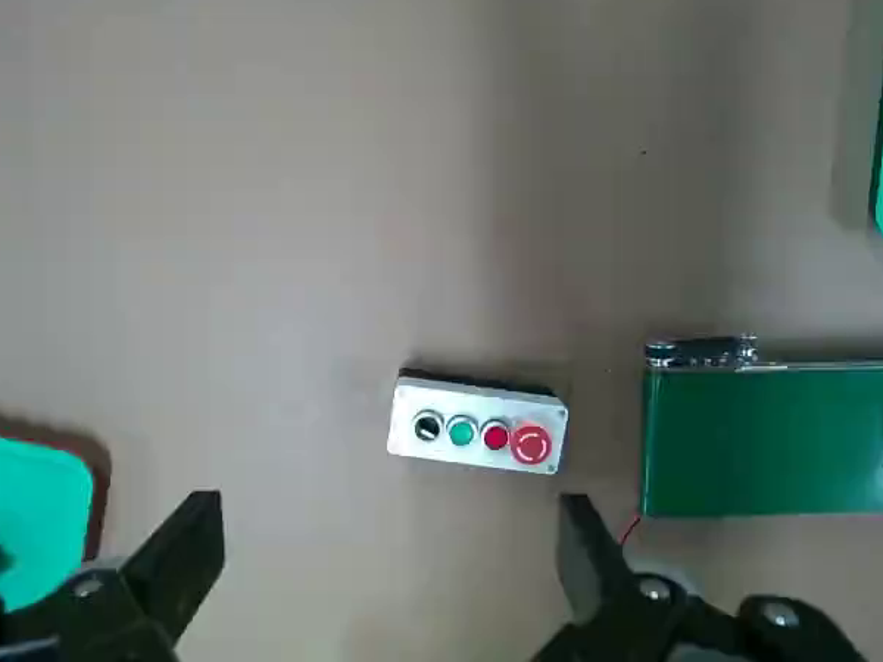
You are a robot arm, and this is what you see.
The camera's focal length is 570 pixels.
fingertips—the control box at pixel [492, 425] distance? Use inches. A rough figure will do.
16 inches
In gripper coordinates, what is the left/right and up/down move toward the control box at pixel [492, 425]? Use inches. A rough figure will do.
3 inches right, 4 inches down
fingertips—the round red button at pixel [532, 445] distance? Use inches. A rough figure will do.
16 inches
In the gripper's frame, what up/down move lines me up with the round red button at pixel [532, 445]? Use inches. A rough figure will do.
5 inches down
